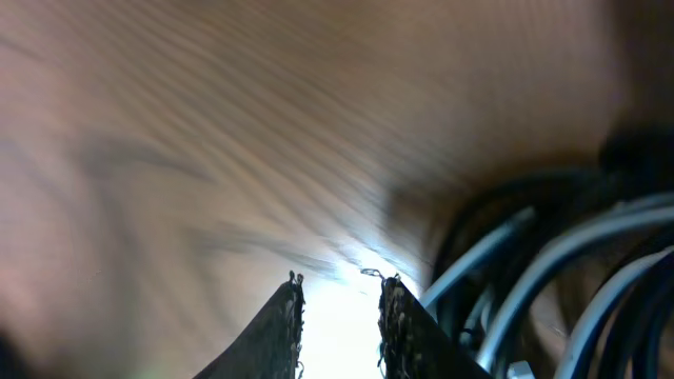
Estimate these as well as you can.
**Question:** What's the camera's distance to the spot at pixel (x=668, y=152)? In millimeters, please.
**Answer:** approx. 104 mm

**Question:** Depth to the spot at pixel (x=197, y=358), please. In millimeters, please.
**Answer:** approx. 180 mm

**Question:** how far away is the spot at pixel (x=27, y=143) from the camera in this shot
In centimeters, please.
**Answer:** approx. 22.7 cm

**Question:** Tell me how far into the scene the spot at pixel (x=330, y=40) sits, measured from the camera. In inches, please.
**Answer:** approx. 5.7 in

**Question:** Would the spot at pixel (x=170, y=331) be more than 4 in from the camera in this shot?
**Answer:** yes

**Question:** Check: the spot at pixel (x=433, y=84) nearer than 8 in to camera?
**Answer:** yes

